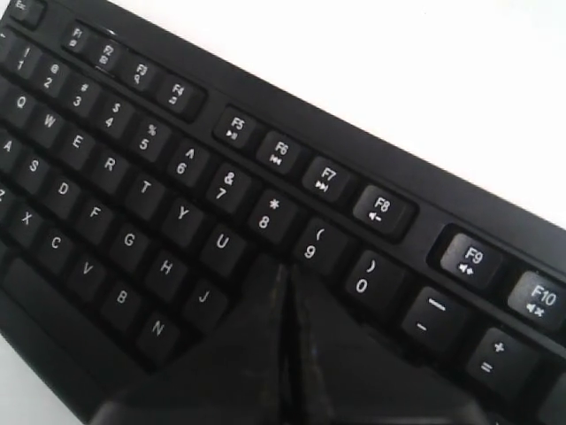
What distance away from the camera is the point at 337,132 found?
0.144 metres

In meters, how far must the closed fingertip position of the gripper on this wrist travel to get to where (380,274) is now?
0.031

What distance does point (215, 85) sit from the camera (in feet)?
0.531

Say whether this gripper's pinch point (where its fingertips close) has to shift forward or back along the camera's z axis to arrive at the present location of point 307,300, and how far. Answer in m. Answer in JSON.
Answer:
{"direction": "back", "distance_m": 0.028}

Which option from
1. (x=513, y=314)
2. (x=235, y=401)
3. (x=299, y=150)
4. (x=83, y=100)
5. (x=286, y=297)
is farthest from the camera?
(x=83, y=100)

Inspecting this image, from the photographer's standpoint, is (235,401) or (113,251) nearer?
(235,401)

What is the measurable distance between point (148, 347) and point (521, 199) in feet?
0.435

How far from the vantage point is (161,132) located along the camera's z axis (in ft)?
0.538

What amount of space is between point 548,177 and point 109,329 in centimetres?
15.9

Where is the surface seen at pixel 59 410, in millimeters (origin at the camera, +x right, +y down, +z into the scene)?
(-92, 89, 181)

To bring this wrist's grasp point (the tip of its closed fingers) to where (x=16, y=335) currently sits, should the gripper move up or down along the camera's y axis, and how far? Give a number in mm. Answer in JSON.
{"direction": "down", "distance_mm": 24}

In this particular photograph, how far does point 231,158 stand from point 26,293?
10.2cm

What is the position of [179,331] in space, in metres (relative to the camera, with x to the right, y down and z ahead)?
(-0.035, 0.047, 0.150)

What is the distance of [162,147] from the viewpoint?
0.534 ft

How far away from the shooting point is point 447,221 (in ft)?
0.421

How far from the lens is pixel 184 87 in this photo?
0.535ft

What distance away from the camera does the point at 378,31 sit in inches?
6.41

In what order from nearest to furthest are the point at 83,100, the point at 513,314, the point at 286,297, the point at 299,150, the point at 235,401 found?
the point at 235,401, the point at 286,297, the point at 513,314, the point at 299,150, the point at 83,100

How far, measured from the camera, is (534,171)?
0.458 feet

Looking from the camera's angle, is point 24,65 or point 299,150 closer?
point 299,150

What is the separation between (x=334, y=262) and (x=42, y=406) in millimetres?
144

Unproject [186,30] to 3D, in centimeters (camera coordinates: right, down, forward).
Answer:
(-4.1, -7.0, 18.7)

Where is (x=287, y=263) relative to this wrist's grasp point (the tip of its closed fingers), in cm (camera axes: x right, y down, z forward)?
(0.0, -1.2, 2.1)

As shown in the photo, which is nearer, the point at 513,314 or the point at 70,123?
the point at 513,314

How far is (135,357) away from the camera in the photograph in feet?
0.511

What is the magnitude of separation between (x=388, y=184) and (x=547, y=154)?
0.052m

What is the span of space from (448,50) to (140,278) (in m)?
0.137
